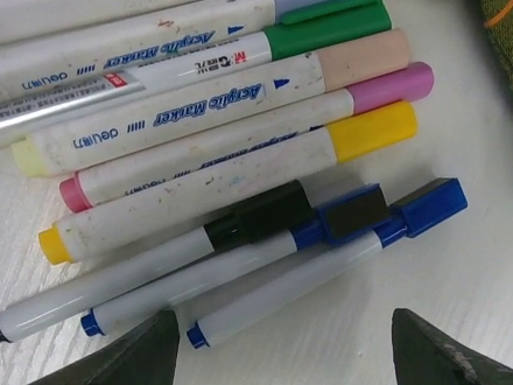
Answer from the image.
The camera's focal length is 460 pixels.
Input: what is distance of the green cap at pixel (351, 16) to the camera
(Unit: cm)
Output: Approximately 14.0 centimeters.
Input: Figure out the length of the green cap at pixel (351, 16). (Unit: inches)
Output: Approximately 1.5 inches.
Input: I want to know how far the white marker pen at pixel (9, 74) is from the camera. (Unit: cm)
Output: Approximately 12.3 centimeters.
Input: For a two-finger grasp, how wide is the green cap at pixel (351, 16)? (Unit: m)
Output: Approximately 0.012 meters.
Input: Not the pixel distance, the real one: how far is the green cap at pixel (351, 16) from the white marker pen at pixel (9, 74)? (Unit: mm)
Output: Approximately 100 millimeters.
